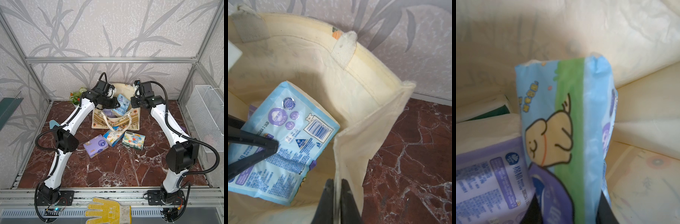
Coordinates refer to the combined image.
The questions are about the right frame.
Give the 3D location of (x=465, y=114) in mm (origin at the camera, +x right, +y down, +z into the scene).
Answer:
(-116, 3, 147)

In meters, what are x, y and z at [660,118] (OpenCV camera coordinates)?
(0.091, 0.006, 0.119)

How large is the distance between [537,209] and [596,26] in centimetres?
11.3

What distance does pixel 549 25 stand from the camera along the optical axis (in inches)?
3.73

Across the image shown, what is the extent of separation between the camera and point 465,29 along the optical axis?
0.311 feet

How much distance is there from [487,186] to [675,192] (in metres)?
0.165

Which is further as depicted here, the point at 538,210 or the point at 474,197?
the point at 474,197

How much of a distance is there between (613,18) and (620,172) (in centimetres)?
16.5

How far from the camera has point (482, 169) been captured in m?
0.096

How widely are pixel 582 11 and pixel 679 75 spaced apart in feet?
0.305

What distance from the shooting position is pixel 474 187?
0.316 ft

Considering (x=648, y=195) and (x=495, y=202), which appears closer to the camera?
(x=495, y=202)

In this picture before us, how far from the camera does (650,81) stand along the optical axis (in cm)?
12.6

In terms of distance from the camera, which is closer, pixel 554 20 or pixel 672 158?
pixel 554 20

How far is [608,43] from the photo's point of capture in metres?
0.099

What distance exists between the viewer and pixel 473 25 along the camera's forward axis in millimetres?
94

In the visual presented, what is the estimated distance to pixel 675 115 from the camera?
0.348 feet

